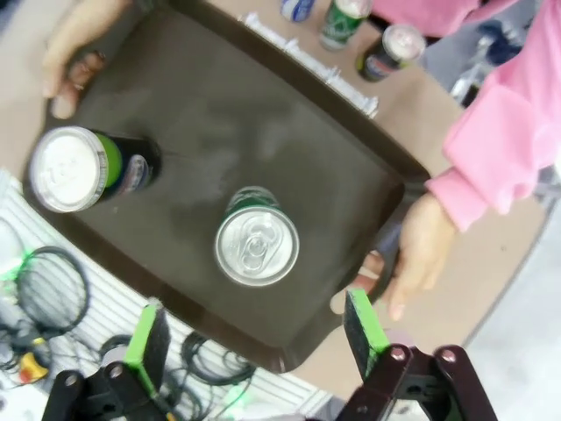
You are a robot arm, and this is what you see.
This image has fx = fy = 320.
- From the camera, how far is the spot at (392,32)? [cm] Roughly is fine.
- around 34cm
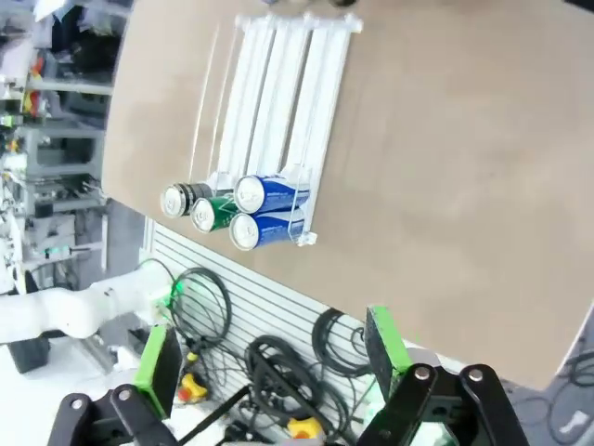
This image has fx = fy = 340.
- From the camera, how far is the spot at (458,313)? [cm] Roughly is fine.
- around 46cm
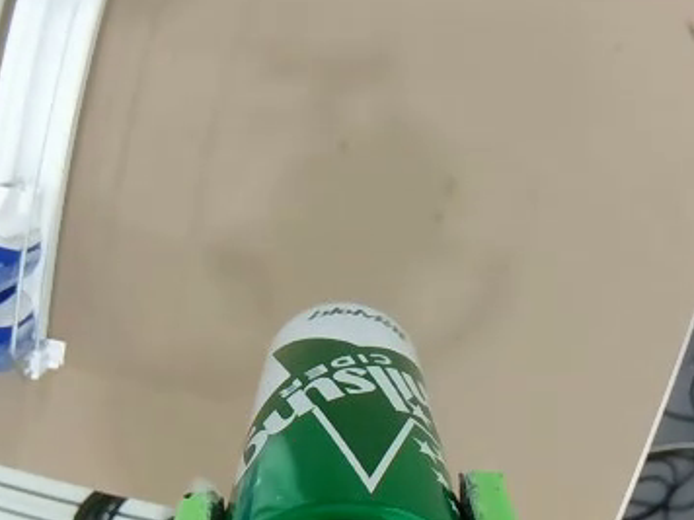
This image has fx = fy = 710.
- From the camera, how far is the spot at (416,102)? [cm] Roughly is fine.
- around 48cm
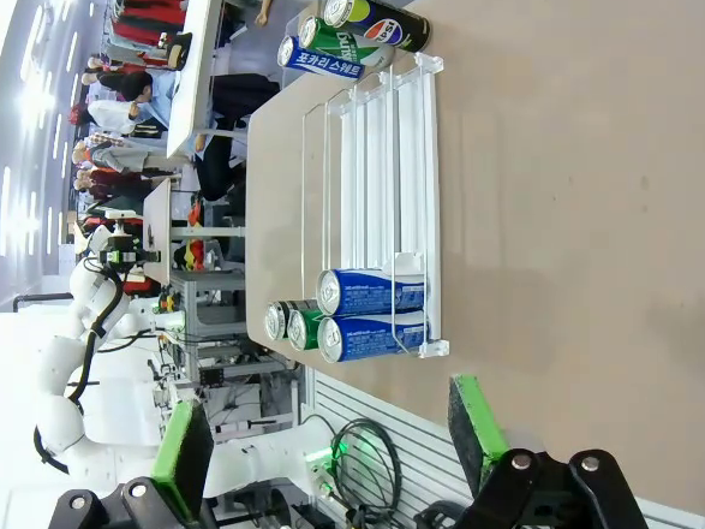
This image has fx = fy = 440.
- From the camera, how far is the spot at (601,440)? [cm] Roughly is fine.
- around 34cm
